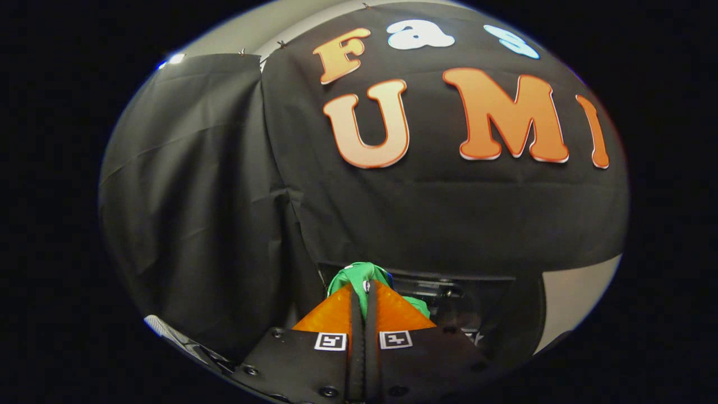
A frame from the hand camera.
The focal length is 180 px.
Operator: distance camera the booth @ (235,185)
Robot: Roughly 532 mm.
Operator: does the surface at (445,238) sit closer to the lens than the surface at (325,161) does
Robot: yes
Operator: dist the booth @ (235,185) to the surface at (508,258)?
Robot: Roughly 1008 mm.
